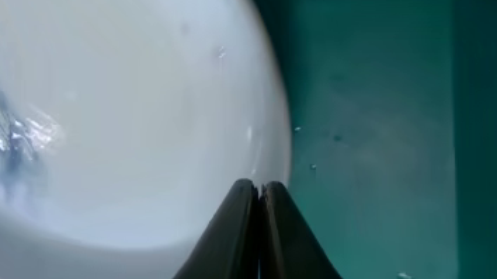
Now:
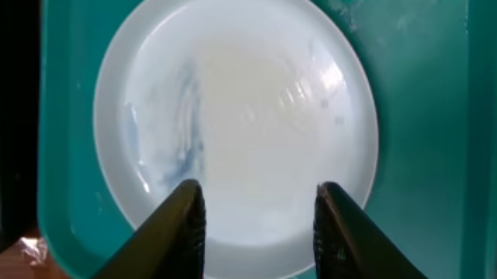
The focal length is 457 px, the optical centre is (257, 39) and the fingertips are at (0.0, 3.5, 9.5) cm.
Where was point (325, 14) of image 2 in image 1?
out of view
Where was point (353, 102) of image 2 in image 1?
[236, 19]
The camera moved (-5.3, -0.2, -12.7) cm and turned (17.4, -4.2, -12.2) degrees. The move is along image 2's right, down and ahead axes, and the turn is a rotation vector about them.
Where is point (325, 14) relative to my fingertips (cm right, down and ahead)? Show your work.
In image 1: out of view, so can't triangulate
Depth by eye ≈ 26.1 cm
Right of the camera = (x − centre x) × depth ÷ focal length = (325 − 257) × 26.1 ÷ 457 = 3.9 cm
Down from the camera = (y − centre y) × depth ÷ focal length = (14 − 39) × 26.1 ÷ 457 = -1.4 cm
Offset = (right, down, depth) − fingertips = (3.9, -1.4, 26.1) − (0.0, 3.5, 9.5) = (3.9, -4.9, 16.6) cm
Is that point where the fingertips would close? no
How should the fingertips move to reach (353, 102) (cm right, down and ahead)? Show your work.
In image 1: (236, 19)
Lens distortion: small
With the camera's turn undone = (236, 19) rotated by (-17.4, 4.2, 12.2) degrees = (259, 159)
Shift in x = 259 − 353 = -94 px
Pixels from centre = 259 − 257 = 2 px
Depth = (focal length × move right − pixels from centre × move ahead) ÷ shift = (457 × (-5.3) − 2 × (-12.7)) ÷ (-94) = (-2422.1 − (-25.4)) ÷ (-94) = -2396.7 ÷ (-94) = 25.5 cm
Right of the camera = (x − centre x) × depth ÷ focal length = (353 − 257) × 25.5 ÷ 457 = 5.4 cm
Down from the camera = (y − centre y) × depth ÷ focal length = (102 − 39) × 25.5 ÷ 457 = 3.5 cm
Offset = (right, down, depth) − fingertips = (5.4, 3.5, 25.5) − (0.0, 3.5, 9.5) = (5.4, 0.0, 16.0) cm
Is that point where the fingertips would close? no
